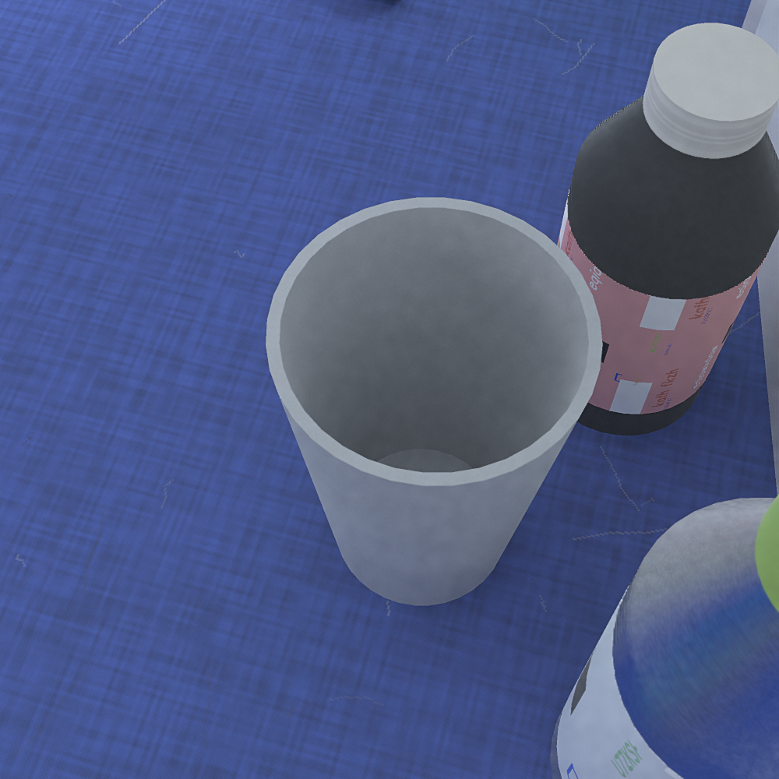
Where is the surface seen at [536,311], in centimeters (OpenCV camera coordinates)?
(3.6, -1.9, 29.3)

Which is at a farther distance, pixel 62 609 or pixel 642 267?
pixel 62 609

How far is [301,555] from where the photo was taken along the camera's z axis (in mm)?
359

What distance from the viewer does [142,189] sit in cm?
42.4

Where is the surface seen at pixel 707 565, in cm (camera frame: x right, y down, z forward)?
(5.6, 3.1, 20.9)

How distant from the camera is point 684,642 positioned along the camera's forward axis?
0.210 m

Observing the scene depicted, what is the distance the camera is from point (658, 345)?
32.9cm

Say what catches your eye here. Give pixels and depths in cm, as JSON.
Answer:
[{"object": "cup", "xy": [431, 384], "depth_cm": 34.2}]

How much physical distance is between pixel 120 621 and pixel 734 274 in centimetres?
19.8

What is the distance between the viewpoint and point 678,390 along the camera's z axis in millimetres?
357

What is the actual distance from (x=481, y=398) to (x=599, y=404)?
0.047 metres

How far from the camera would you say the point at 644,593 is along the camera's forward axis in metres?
0.224

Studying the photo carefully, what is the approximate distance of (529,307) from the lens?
0.966 ft

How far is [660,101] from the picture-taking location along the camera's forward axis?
27.4 cm

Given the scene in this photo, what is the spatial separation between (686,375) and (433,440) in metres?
0.078

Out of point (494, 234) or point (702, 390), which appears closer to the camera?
point (494, 234)

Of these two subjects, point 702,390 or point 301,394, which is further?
point 702,390

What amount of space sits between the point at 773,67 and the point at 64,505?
23.7 cm
